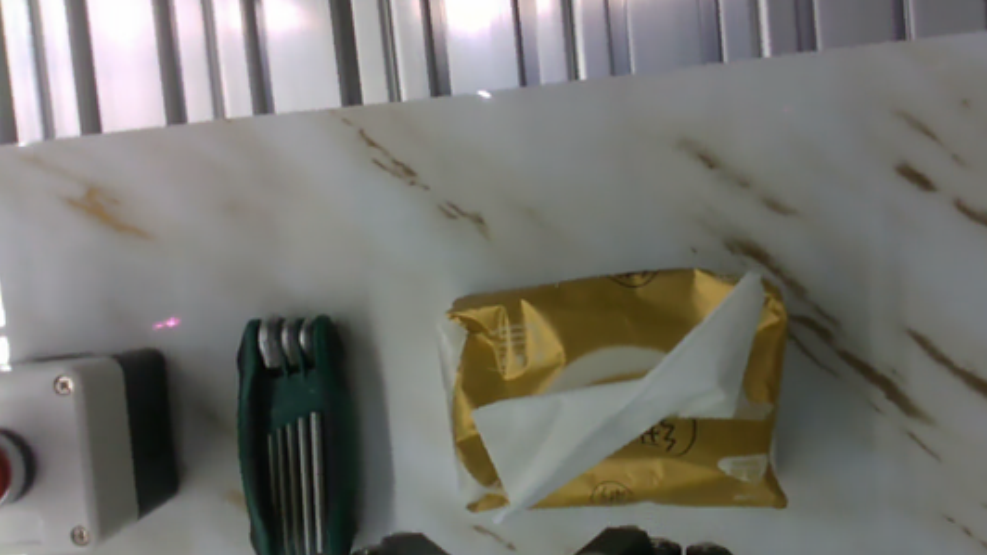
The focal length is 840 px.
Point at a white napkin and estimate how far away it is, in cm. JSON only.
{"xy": [616, 401], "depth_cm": 28.9}
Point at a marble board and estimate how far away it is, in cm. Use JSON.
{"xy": [969, 206], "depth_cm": 35.9}
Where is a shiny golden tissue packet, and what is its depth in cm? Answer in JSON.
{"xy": [551, 327], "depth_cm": 32.3}
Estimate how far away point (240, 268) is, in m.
0.38
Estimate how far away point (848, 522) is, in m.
0.37
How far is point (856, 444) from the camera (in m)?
0.37
